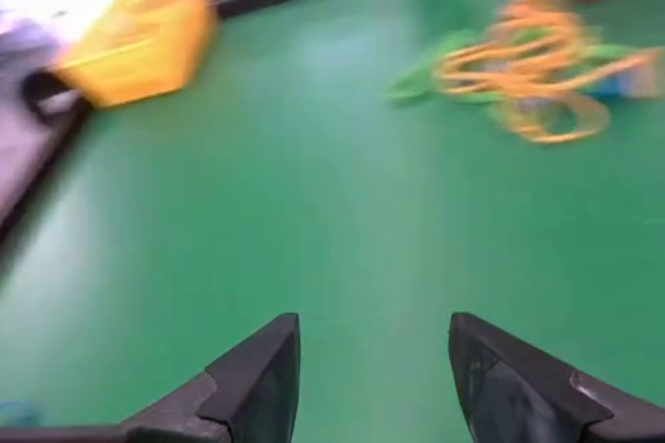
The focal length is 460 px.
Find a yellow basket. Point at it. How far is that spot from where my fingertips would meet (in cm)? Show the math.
Where the fingertips would meet: pixel (374, 336), depth: about 11.0 cm
Yellow basket: pixel (133, 60), depth: about 40.8 cm
Forward = object depth - fingertip depth = 40.8 - 11.0 = 29.8 cm
Right of the fingertips: about -19.0 cm
Down from the fingertips: about -19.6 cm
Straight-line distance = sqrt(forward^2 + right^2 + down^2) = sqrt(29.8^2 + (-19.0)^2 + (-19.6)^2) = 40.4 cm
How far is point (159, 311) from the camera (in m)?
0.279
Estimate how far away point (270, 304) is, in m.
0.257
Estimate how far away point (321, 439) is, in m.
0.203
